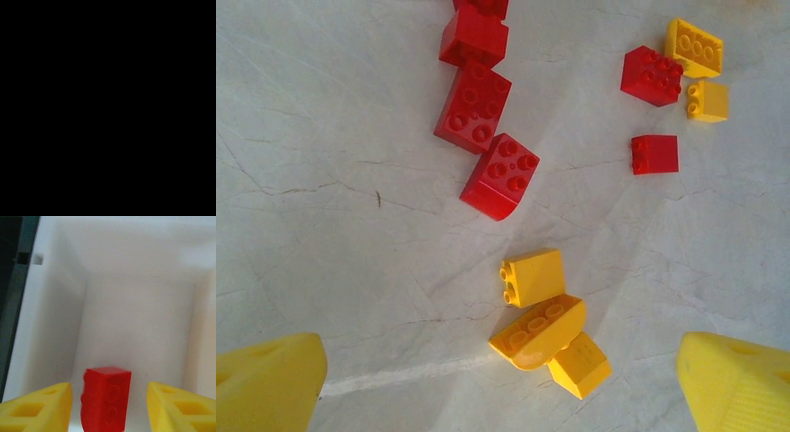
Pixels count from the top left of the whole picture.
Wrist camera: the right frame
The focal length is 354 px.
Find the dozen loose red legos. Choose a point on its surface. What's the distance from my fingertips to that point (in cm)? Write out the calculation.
Where the fingertips would meet: pixel (500, 350), depth: about 9.3 cm
Dozen loose red legos: pixel (474, 108), depth: about 21.2 cm
Forward = object depth - fingertip depth = 21.2 - 9.3 = 11.9 cm
Right of the fingertips: about -1.5 cm
Down from the fingertips: about -10.0 cm
Distance = sqrt(forward^2 + right^2 + down^2) = sqrt(11.9^2 + (-1.5)^2 + (-10.0)^2) = 15.6 cm
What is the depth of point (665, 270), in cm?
31.8
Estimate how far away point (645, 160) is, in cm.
28.4
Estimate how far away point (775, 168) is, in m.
0.40
